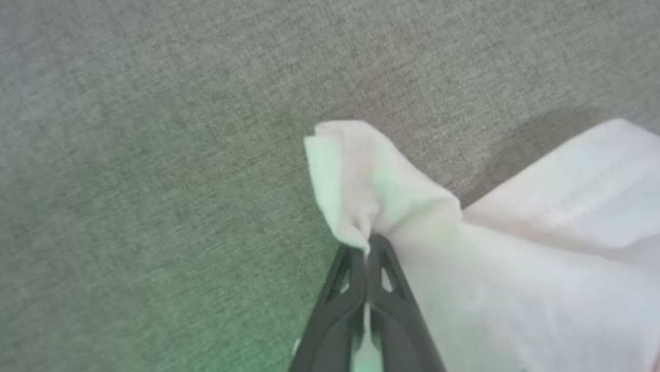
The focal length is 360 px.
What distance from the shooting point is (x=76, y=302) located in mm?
119

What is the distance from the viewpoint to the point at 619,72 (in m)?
0.115

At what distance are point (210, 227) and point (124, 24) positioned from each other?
0.074 meters

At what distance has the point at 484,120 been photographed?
0.380 ft

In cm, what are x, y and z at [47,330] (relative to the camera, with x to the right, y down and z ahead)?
(-8.9, 4.5, 11.9)

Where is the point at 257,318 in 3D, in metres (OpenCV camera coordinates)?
(-0.023, 0.042, 0.115)

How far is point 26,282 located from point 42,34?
8.2 centimetres

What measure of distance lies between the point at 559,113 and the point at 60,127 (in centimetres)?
16.7

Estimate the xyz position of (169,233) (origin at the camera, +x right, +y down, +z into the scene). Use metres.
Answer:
(-0.050, 0.015, 0.118)

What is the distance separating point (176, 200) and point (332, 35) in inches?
2.91

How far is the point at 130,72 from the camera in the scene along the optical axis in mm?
123

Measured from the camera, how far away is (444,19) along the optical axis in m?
0.119

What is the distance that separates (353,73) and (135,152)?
75mm

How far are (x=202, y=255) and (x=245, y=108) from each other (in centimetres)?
4.9

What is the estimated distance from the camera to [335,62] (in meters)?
0.120

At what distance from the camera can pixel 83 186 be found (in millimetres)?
121

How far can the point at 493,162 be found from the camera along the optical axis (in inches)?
4.51

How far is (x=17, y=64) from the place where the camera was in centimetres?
12.6
